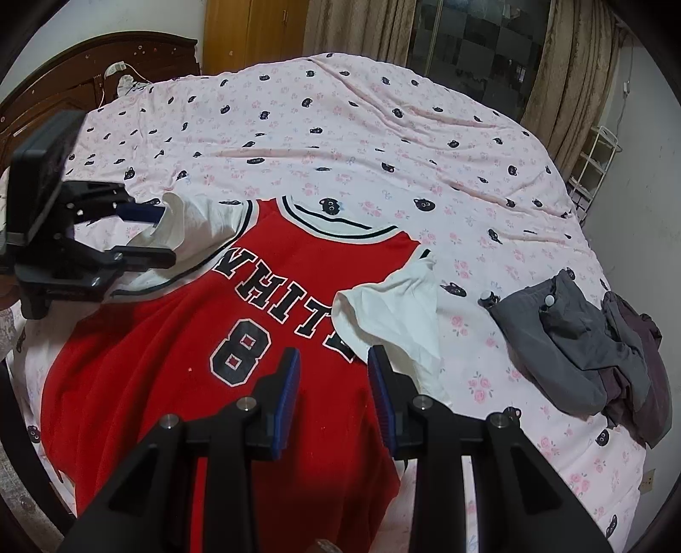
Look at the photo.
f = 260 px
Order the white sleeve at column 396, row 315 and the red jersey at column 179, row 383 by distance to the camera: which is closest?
The red jersey.
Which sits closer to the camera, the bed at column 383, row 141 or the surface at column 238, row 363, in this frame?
The surface at column 238, row 363.
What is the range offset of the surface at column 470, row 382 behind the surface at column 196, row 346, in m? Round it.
Approximately 0.04 m.
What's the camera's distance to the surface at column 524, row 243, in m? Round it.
Approximately 0.36 m.
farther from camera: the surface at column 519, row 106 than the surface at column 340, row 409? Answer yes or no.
Yes.
